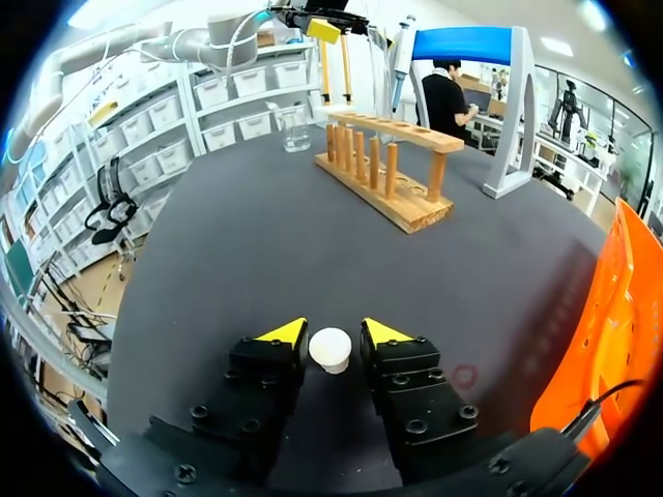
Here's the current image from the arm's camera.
Pick the farther one: the surface at (154, 217) or the white stopper at pixel (329, 351). Answer in a sentence.
Answer: I'd go with the surface at (154, 217).
Pick the farther one: the surface at (509, 144) or the surface at (460, 112). Answer in a sentence.
Answer: I'd go with the surface at (460, 112).
Depth to the surface at (367, 251), please. (Unit: centimetres) Tell me briefly.
Answer: Looks like 18.8 centimetres.
How far away does the surface at (207, 308) sit from the point where this was shot in centimetres? Answer in a sentence.
Answer: The surface at (207, 308) sits about 15.2 centimetres away.
Measure the straight-line distance from the white stopper at pixel (329, 351) to the surface at (154, 217). (Unit: centimetres) Tell me briefly.
Answer: 228.5 centimetres
Find the distance between the surface at (208, 288) and the camera. (Unit: centimetres) Answer in a sentence.
Answer: The camera is 16.8 centimetres from the surface at (208, 288).
Say whether the surface at (298, 285) is located less than 10 centimetres from the camera that shot this.
Answer: nope
